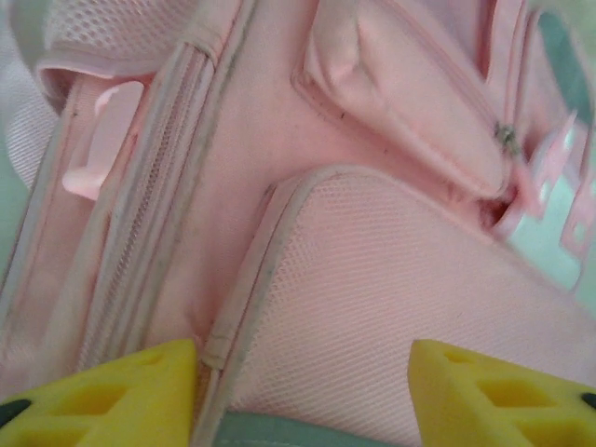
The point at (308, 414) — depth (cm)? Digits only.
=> 10.9
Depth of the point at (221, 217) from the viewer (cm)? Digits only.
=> 10.5
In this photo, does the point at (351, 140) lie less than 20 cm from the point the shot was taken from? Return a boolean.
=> true
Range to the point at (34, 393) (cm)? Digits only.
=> 6.7
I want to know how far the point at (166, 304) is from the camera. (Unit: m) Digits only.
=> 0.094
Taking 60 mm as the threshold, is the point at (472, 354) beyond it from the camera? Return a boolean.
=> true
